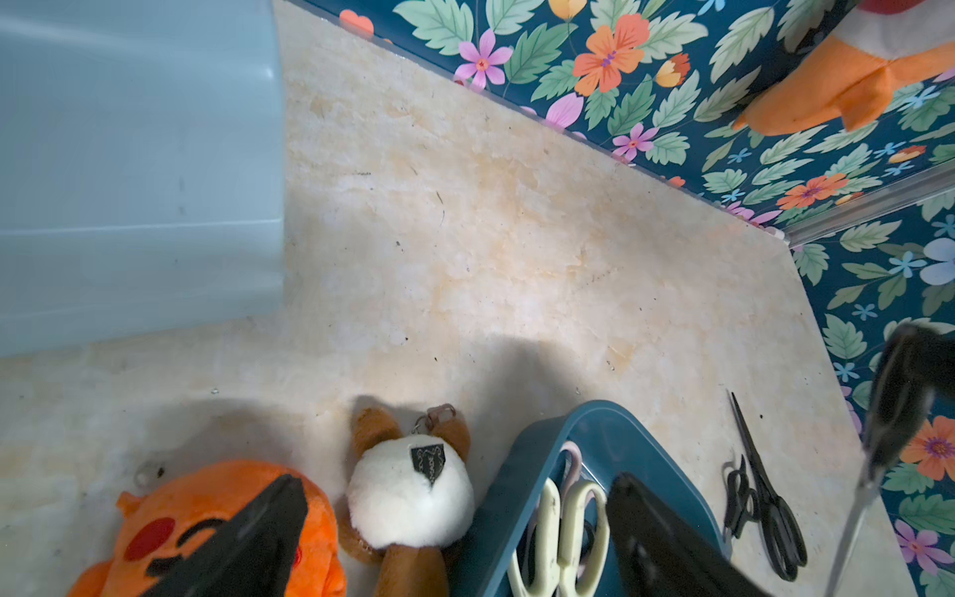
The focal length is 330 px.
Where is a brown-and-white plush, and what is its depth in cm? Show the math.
Location: (409, 494)
Edge pixels: (347, 500), (473, 500)
Apparent size = 473 - 347 = 126 px
Actual size ≈ 6.9 cm
Distance = focal length * actual size / apparent size = 330 * 6.9 / 126 = 18.1 cm
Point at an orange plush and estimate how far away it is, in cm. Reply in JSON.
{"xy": [170, 521], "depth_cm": 12.5}
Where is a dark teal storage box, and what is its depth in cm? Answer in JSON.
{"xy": [618, 446], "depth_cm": 24.2}
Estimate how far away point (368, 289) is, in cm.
23.7
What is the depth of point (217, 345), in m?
0.188
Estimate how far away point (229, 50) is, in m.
0.066
